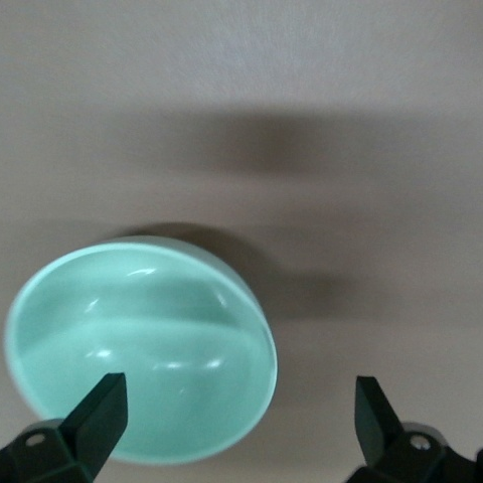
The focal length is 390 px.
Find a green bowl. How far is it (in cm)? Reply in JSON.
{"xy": [150, 309], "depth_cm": 23.5}
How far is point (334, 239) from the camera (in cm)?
22.5
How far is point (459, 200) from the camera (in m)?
0.215
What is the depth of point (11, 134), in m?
0.206
